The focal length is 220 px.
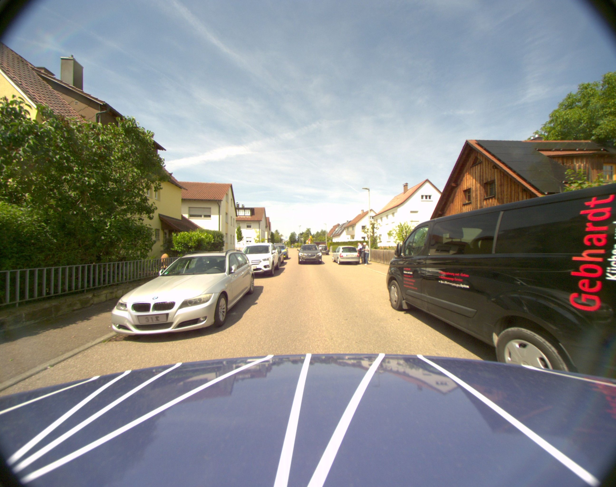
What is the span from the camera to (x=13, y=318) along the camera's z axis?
3893mm

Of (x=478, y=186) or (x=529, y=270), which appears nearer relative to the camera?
(x=529, y=270)

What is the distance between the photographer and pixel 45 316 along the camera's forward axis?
4388mm

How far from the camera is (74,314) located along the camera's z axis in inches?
193

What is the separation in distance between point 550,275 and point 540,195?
1491 centimetres

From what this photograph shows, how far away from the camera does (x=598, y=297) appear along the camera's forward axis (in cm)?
159

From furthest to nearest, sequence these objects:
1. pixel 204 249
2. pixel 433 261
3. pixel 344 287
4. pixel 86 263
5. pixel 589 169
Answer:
pixel 589 169 > pixel 204 249 > pixel 344 287 > pixel 86 263 > pixel 433 261

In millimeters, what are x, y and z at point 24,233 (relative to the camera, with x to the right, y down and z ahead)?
(-5746, -245, 4370)

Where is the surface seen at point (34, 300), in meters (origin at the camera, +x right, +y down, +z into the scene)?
(-5.97, 1.19, 4.70)

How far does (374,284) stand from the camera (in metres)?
8.95

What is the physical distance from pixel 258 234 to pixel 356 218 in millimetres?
29201

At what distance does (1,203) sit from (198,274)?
4.52 meters

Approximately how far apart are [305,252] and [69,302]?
13012 mm

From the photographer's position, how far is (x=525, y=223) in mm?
2127

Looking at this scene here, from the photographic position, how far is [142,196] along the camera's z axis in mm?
7476

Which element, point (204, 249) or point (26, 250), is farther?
point (204, 249)

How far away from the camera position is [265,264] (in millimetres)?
10053

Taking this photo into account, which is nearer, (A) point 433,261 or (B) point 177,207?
(A) point 433,261

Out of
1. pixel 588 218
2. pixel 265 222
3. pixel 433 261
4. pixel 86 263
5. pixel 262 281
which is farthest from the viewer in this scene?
pixel 265 222

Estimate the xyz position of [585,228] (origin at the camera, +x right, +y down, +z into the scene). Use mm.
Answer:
(2187, -140, 1714)

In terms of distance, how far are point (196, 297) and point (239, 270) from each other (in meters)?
2.23

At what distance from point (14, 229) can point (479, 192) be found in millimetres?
22866

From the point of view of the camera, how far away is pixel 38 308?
4758 mm
